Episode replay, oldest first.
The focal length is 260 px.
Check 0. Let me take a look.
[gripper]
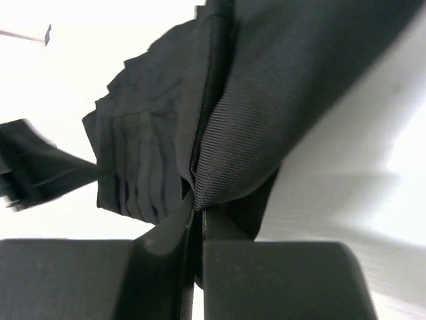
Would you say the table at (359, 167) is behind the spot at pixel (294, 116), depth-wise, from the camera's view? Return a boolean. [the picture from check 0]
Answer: true
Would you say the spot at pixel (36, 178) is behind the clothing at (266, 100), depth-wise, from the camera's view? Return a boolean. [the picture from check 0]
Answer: true
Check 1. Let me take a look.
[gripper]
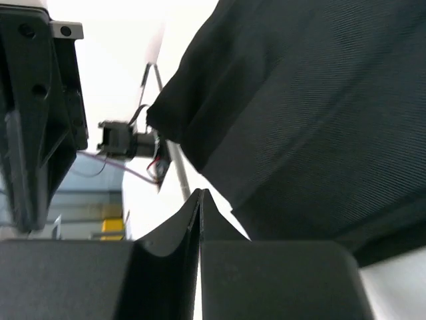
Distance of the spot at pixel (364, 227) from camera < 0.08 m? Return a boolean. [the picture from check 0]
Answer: false
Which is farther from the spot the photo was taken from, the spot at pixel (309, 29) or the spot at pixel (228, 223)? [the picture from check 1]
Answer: Comparing the spot at pixel (228, 223) and the spot at pixel (309, 29), the more distant object is the spot at pixel (309, 29).
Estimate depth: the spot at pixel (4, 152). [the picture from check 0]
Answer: Along the camera's viewing axis, the spot at pixel (4, 152) is 0.282 m out.
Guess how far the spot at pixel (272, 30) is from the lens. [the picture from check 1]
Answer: Relative to the camera, the spot at pixel (272, 30) sits at a depth of 0.217 m.
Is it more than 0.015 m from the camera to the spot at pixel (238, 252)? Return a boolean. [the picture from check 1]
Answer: true
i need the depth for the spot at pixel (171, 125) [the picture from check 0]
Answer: Relative to the camera, the spot at pixel (171, 125) sits at a depth of 0.309 m.
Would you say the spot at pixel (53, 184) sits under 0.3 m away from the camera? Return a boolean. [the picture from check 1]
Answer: true
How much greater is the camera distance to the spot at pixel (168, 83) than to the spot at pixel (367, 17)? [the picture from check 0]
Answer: The offset in depth of the spot at pixel (168, 83) relative to the spot at pixel (367, 17) is 0.176 m.
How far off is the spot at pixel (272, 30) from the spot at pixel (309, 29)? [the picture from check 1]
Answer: The 3D distance between the spot at pixel (309, 29) and the spot at pixel (272, 30) comes to 0.043 m.
